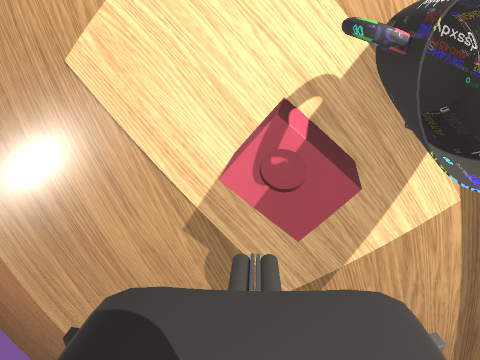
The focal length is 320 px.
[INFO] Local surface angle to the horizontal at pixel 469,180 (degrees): 90 degrees
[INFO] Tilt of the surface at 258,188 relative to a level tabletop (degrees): 0 degrees
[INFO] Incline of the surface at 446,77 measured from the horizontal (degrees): 0 degrees
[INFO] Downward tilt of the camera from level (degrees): 59 degrees
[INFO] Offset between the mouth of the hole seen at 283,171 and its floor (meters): 0.005 meters
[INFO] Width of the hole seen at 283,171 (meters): 0.033 meters
